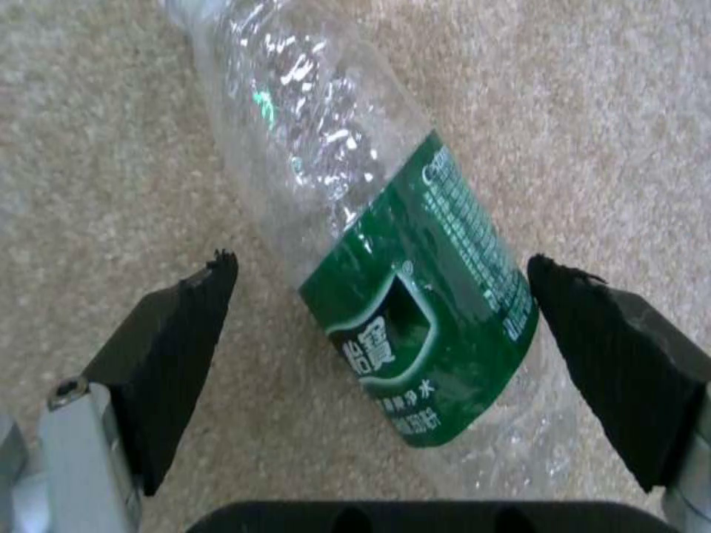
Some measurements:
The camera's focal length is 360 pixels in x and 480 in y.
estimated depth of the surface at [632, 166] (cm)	20.4
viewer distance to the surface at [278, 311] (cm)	13.7
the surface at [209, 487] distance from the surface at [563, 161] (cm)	19.9
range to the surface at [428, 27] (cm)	16.9
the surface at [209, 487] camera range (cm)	12.5
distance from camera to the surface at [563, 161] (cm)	18.8
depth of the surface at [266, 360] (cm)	13.4
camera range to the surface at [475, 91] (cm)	17.4
